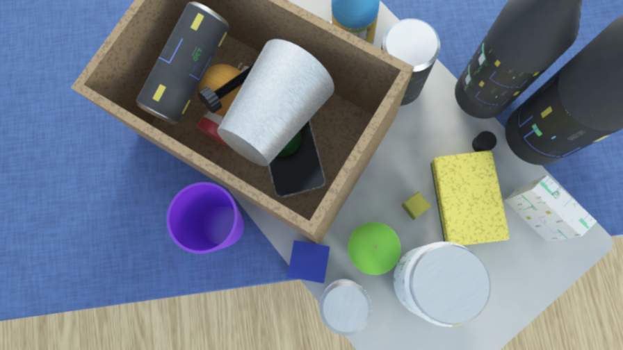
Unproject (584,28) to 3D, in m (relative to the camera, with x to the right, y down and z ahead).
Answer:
(0.384, -0.207, 0.655)

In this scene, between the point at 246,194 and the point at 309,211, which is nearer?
the point at 246,194

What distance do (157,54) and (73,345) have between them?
96.1 cm

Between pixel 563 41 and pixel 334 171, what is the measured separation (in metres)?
0.306

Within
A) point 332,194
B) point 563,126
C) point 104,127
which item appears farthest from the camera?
point 104,127

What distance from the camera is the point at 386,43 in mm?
535

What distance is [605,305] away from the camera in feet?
3.793

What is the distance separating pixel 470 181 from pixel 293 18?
0.974 ft

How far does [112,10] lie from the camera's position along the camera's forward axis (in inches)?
27.65

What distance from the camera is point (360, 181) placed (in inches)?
24.71

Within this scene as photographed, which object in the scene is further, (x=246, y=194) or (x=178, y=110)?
(x=178, y=110)

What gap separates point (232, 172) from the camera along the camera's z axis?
637 mm

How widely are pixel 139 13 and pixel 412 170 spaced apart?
385 mm

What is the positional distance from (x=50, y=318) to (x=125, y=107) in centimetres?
91.4

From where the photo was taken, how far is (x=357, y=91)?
1.958 feet

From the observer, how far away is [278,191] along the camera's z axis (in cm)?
62.0

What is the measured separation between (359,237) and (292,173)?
0.131 meters

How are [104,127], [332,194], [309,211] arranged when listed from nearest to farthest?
[332,194] < [309,211] < [104,127]

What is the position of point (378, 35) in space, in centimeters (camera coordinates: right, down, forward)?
(9.6, -20.1, 66.9)

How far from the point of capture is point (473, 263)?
474 millimetres

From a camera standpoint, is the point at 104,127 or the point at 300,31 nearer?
the point at 300,31

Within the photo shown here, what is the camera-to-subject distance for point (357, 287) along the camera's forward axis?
471 mm

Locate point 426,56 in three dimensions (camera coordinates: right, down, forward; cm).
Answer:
(13.1, -13.4, 52.9)
